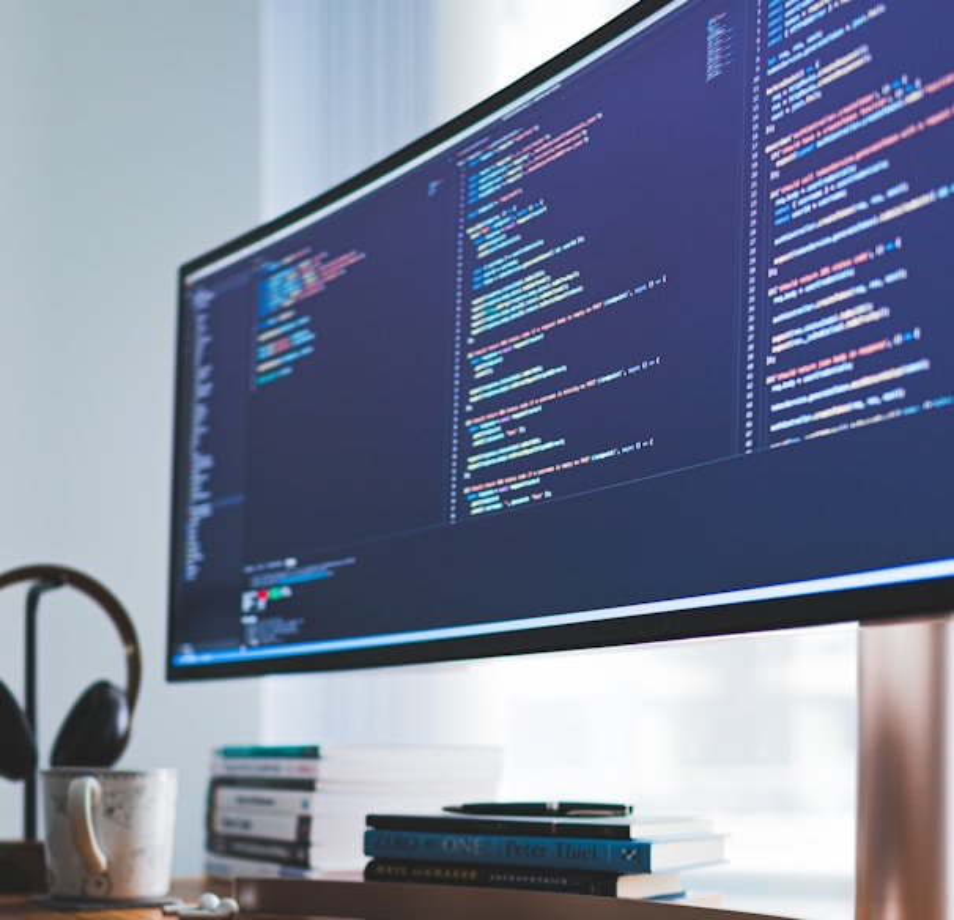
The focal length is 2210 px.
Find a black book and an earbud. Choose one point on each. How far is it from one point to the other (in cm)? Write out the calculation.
Black book: pixel (545, 824), depth ≈ 135.6 cm
Earbud: pixel (205, 906), depth ≈ 147.5 cm
Offset across the image ≈ 23.5 cm
Depth offset = 147.5 − 135.6 = 11.9 cm
Straight-line distance = √(offset across the image² + depth offset²) = √(23.5² + 11.9²) = 26.3 cm
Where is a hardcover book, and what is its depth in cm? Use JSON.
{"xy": [550, 849], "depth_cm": 134.7}
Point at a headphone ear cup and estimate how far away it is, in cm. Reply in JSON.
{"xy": [93, 730], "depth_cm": 173.3}
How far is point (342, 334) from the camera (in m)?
1.697
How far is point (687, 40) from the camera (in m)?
1.405
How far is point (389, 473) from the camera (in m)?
1.617
